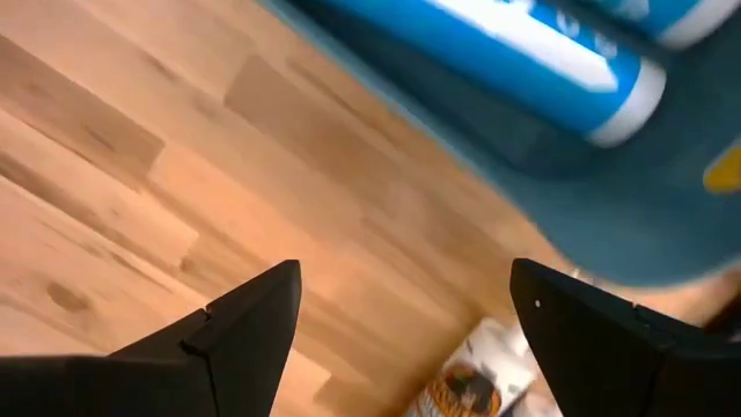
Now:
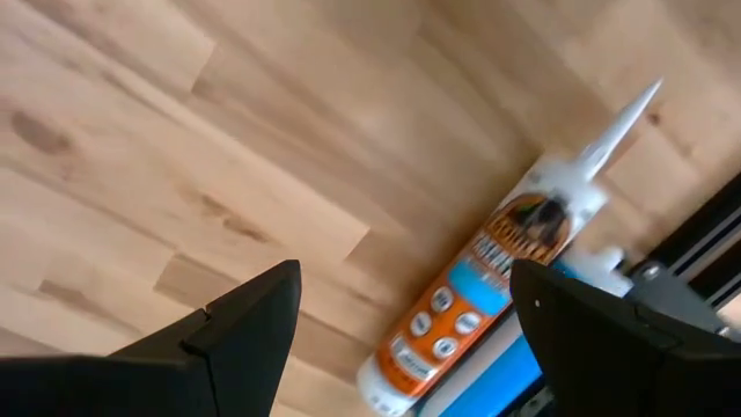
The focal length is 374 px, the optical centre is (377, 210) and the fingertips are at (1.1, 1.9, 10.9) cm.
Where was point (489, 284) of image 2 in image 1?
out of view
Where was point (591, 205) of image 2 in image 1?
[517, 381]
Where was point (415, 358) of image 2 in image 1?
out of view
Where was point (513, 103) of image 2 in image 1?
[454, 276]
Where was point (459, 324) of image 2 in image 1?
out of view
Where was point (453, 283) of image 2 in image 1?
out of view
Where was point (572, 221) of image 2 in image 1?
[500, 395]
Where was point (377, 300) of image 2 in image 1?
out of view
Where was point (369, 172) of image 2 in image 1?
[328, 328]
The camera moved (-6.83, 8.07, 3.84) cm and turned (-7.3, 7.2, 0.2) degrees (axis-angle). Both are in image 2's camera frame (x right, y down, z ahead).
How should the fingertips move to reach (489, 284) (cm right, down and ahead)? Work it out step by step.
In image 1: out of view, so can't triangulate
Depth ≈ 23.9 cm
Right of the camera = (x - centre x) × depth / focal length = (489 - 377) × 23.9 / 374 = 7.2 cm
Down from the camera = (y - centre y) × depth / focal length = (284 - 210) × 23.9 / 374 = 4.7 cm
Offset = (right, down, depth) - fingertips = (7.2, 4.7, 23.9) - (1.1, 1.9, 10.9) = (6.1, 2.8, 13.0) cm
Is that point where the fingertips would close? no
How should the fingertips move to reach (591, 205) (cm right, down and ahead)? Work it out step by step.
In image 1: (517, 381)
Lens distortion: small
Without the rotation = (517, 381) rotated by (7.3, -7.2, -0.2) degrees = (461, 321)
Parallax in x = 461 - 591 = -130 px
Pixels from centre = 461 - 377 = 84 px
Depth = (focal length × move right - pixels from centre × move ahead) / parallax = (374 × (-6.83) - 84 × 3.84) / (-130) = (-2554.42 - 322.56) / (-130) = -2876.98 / (-130) = 22.1 cm
Right of the camera = (x - centre x) × depth / focal length = (591 - 377) × 22.1 / 374 = 12.6 cm
Down from the camera = (y - centre y) × depth / focal length = (205 - 210) × 22.1 / 374 = -0.3 cm
Offset = (right, down, depth) - fingertips = (12.6, -0.3, 22.1) - (1.1, 1.9, 10.9) = (11.5, -2.2, 11.2) cm
Is that point where the fingertips would close? no
